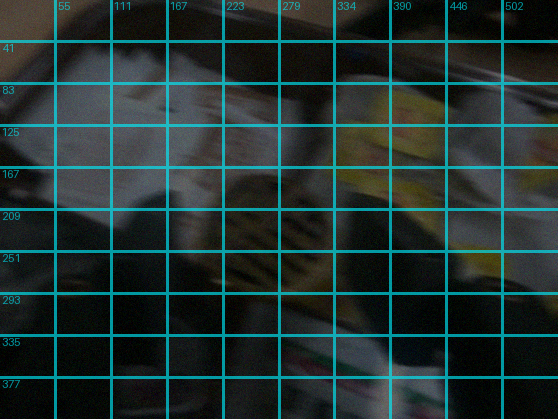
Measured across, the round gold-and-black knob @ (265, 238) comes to 32 mm.
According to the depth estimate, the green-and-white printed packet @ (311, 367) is 113 mm from the camera.
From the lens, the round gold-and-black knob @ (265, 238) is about 89 mm away.
